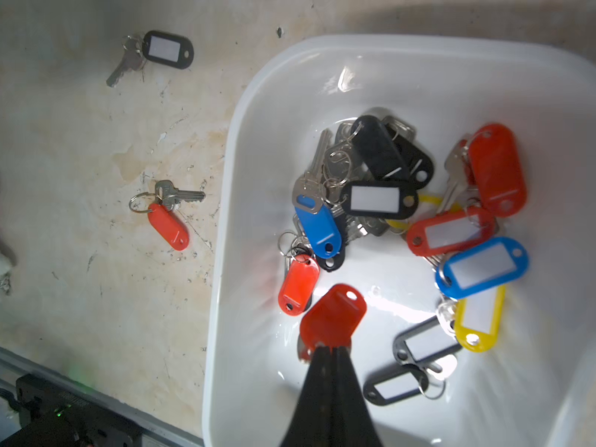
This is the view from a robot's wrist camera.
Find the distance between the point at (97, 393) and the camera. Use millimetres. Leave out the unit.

312

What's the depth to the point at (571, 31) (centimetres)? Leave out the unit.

11.4

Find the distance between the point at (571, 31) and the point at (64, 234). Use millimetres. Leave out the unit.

437

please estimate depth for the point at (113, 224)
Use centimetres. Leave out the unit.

26.1

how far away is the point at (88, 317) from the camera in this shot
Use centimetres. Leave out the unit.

29.7

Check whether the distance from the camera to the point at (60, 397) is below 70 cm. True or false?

true

